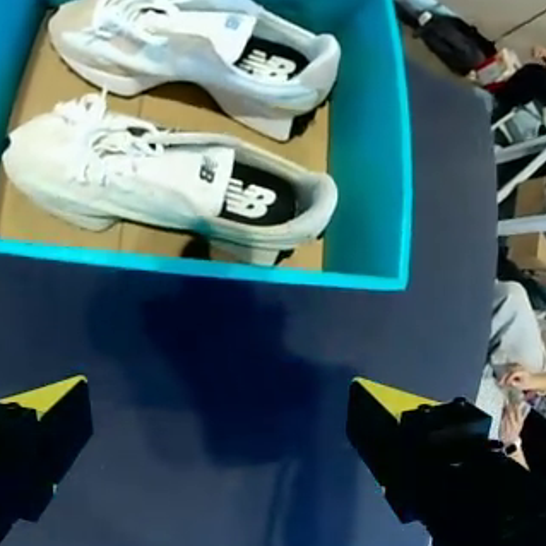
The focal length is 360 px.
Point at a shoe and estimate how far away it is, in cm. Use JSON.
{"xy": [130, 41], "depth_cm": 26.4}
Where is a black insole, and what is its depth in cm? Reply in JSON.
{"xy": [259, 199], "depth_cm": 31.7}
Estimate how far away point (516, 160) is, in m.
1.044
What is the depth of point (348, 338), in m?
0.382
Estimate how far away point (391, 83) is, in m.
0.261
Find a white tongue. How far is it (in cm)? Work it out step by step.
Pixel: (199, 170)
Opposite edges: (143, 164), (228, 184)
Size in the image = sqrt((228 - 143)**2 + (184 - 164)**2) = 87 px
True size ~ 6.3 cm
Depth = focal length * true size / size in the image = 360 * 6.3 / 87 = 26.1 cm
